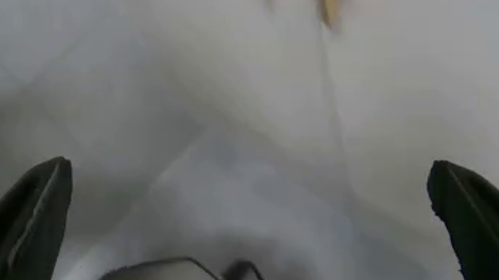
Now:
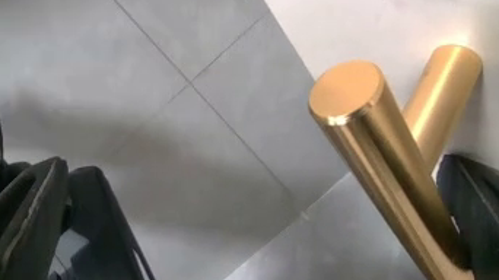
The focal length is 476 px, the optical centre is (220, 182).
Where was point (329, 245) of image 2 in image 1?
[157, 228]
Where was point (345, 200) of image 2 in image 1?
[164, 189]
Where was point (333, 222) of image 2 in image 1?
[157, 208]
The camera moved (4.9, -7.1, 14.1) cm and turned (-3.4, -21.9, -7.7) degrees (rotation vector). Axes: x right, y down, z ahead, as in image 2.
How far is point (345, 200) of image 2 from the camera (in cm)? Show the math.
In image 1: (164, 189)
Lens distortion: small
Without the rotation = (164, 189) rotated by (3.4, 21.9, 7.7) degrees = (350, 165)
Shift in y = 165 − 200 = -35 px
Pixels from centre = 165 − 182 = -17 px
Depth = (focal length × move down − pixels from centre × move ahead) ÷ shift = (476 × (-7.1) − (-17) × 14.1) ÷ (-35) = (-3379.6 − (-239.7)) ÷ (-35) = -3139.9 ÷ (-35) = 89.7 cm
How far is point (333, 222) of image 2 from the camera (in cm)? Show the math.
In image 1: (157, 208)
Lens distortion: small
Without the rotation = (157, 208) rotated by (3.4, 21.9, 7.7) degrees = (340, 183)
Shift in y = 183 − 222 = -39 px
Pixels from centre = 183 − 182 = 1 px
Depth = (focal length × move down − pixels from centre × move ahead) ÷ shift = (476 × (-7.1) − 1 × 14.1) ÷ (-39) = (-3379.6 − 14.1) ÷ (-39) = -3393.7 ÷ (-39) = 87.0 cm
